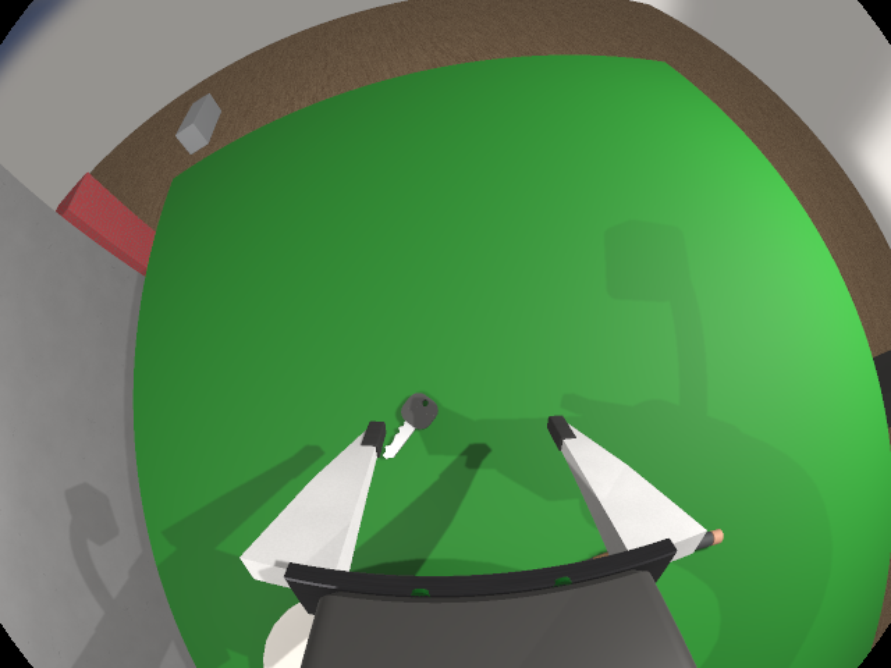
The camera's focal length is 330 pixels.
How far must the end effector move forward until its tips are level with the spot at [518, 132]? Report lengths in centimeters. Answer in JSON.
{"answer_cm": 17.4}

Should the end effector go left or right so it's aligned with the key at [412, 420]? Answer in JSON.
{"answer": "left"}

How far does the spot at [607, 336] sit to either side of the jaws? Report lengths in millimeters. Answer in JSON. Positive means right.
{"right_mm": 95}

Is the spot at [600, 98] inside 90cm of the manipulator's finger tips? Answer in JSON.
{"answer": true}

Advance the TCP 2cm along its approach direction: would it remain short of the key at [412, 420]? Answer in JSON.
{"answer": true}

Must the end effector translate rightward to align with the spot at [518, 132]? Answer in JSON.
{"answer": true}

